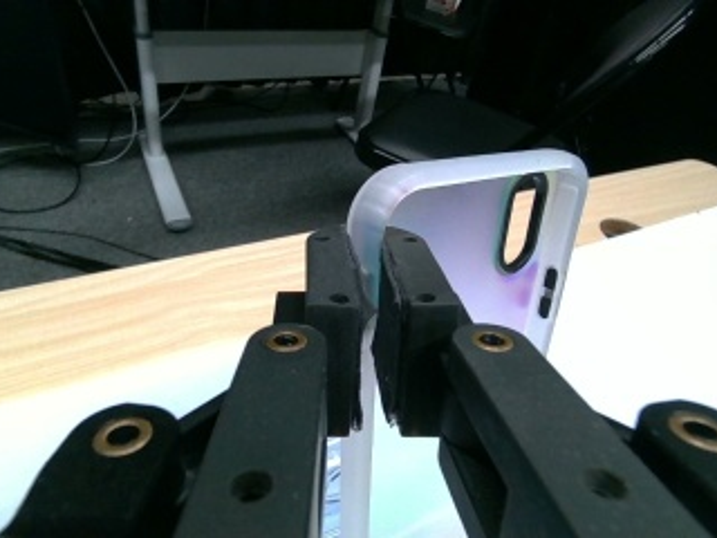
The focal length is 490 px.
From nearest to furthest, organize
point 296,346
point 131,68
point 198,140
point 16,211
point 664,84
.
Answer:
1. point 296,346
2. point 664,84
3. point 16,211
4. point 131,68
5. point 198,140

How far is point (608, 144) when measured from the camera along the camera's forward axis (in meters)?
1.29

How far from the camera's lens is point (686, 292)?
35.6cm

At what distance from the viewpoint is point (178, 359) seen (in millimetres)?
240

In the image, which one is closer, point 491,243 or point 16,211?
point 491,243

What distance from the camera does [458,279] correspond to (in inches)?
6.51

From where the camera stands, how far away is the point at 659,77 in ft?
3.60

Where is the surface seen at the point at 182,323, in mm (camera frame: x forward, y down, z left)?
(279, 32, 103)

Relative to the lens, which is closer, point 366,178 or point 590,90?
point 590,90

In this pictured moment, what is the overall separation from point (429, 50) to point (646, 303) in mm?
2098

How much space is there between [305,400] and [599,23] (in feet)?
4.54

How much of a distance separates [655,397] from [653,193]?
0.30m

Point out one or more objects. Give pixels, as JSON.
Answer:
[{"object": "phone case", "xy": [485, 238]}]

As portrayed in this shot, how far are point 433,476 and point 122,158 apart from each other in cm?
157.3

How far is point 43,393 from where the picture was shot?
215 millimetres

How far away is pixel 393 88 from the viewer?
220.8 cm

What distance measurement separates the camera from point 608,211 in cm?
46.6

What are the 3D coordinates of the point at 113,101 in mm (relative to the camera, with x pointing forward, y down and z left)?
(1613, -572, 842)
